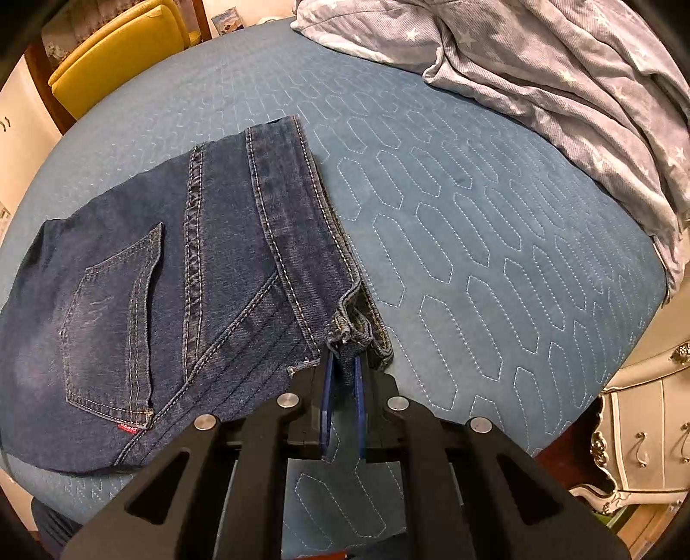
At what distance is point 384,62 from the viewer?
32.9 centimetres

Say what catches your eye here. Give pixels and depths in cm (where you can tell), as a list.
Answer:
- crumpled grey star-patterned blanket [539, 64]
- white ornate dresser [646, 431]
- blue quilted bed cover [475, 215]: 17.8 cm
- yellow chair [116, 47]

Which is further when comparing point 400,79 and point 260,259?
point 400,79

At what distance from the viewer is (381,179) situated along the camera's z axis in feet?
0.636

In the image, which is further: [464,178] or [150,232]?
[464,178]

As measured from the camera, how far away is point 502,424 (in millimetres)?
117

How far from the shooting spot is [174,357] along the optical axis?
11.5cm

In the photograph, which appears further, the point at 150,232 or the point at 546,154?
the point at 546,154

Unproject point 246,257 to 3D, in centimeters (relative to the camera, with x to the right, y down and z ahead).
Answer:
(-5.4, -1.4, 13.2)

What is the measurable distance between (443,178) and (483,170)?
0.046 meters

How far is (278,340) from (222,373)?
1.31 inches

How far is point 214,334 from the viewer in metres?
0.119

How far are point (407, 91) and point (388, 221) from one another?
23.5 centimetres

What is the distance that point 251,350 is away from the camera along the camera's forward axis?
0.391ft

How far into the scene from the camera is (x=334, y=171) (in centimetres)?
19.9

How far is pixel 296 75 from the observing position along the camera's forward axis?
311 millimetres

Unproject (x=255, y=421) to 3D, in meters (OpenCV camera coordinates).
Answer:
(-0.027, 0.038, 0.065)

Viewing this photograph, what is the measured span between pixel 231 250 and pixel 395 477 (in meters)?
0.147
